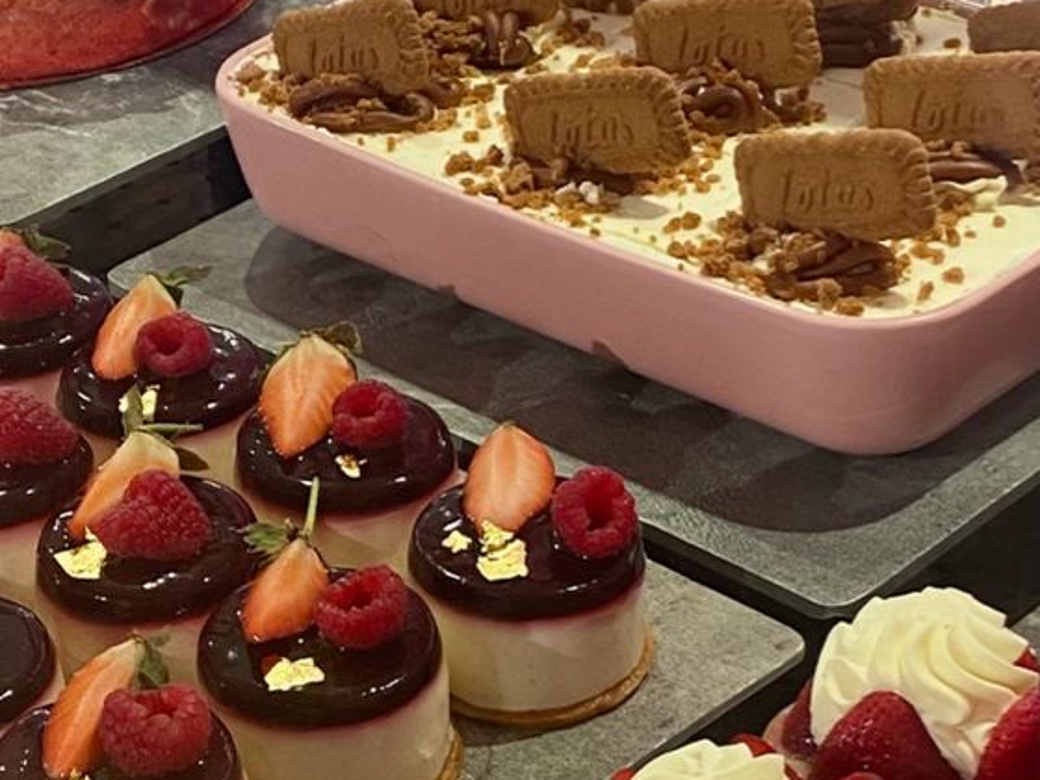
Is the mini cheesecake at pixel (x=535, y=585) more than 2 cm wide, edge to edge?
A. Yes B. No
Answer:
A. Yes
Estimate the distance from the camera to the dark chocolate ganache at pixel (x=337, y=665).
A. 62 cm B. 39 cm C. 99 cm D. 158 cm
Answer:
C. 99 cm
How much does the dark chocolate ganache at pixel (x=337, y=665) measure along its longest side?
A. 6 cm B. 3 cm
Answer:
A. 6 cm
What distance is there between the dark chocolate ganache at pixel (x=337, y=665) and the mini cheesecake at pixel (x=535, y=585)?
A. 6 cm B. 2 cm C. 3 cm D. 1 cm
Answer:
A. 6 cm
